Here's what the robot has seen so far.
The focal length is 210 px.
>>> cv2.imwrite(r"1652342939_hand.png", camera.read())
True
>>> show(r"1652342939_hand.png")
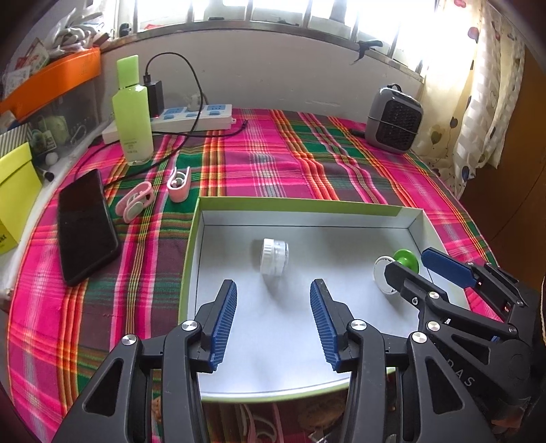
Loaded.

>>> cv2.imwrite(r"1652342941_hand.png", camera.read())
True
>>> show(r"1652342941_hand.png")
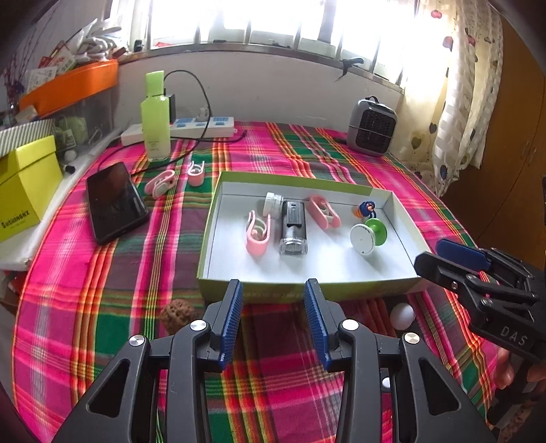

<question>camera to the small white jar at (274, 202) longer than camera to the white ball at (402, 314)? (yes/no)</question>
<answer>yes</answer>
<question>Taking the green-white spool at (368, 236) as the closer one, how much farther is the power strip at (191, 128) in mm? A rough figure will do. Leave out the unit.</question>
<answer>161</answer>
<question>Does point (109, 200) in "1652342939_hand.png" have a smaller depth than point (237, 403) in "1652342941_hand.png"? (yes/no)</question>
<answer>no</answer>
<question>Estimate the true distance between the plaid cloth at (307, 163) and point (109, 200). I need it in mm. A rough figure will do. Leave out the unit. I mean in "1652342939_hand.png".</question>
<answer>258</answer>
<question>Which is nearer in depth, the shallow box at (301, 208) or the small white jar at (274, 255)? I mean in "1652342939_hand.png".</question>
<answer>small white jar</answer>
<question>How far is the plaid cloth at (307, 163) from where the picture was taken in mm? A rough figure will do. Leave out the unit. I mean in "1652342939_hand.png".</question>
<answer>270</answer>
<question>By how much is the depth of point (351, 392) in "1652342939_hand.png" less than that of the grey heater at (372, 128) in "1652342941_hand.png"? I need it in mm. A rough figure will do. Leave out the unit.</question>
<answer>357</answer>
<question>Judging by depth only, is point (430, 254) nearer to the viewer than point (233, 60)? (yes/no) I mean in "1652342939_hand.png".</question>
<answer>yes</answer>
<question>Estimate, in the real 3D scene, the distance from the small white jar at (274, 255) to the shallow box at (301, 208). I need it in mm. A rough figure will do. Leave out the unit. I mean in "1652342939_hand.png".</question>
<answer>56</answer>
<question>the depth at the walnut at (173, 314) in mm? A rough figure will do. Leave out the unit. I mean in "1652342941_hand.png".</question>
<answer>128</answer>
